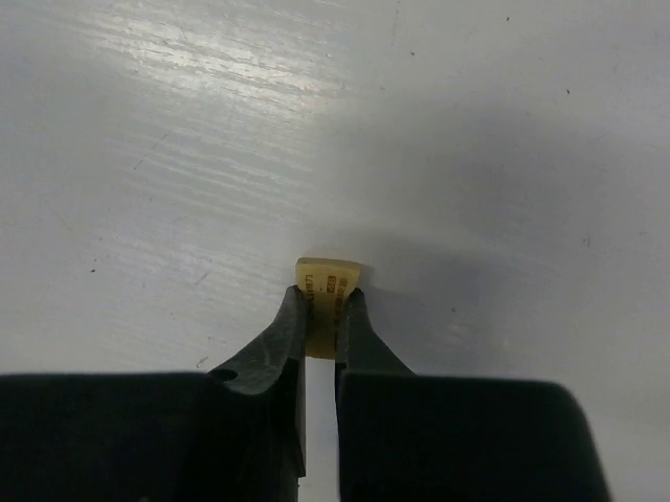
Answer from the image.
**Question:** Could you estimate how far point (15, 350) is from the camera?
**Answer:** roughly 0.163 m

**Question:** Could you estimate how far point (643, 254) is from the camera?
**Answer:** roughly 0.144 m

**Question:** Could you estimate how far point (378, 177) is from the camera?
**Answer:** roughly 0.139 m

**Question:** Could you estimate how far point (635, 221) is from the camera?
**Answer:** roughly 0.141 m

